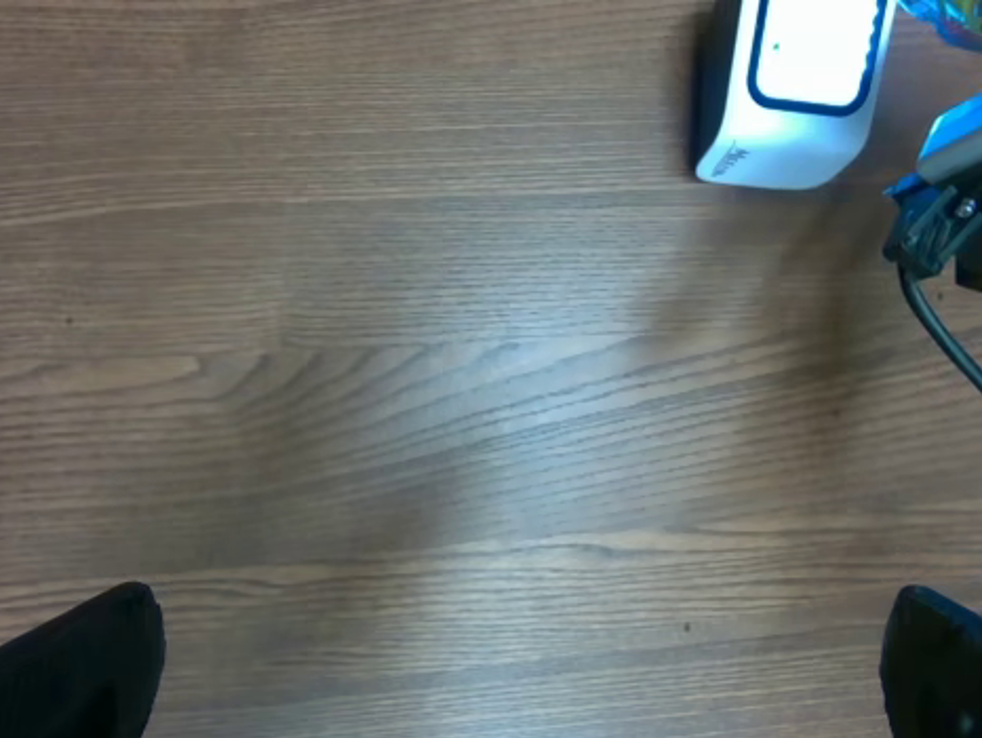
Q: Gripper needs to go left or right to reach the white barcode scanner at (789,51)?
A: Right
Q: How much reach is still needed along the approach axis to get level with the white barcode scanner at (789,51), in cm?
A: About 34.7cm
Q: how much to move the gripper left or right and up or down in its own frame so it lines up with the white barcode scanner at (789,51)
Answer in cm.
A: Right 15.2cm, up 7.1cm
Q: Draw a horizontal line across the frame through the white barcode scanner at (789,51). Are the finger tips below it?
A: Yes
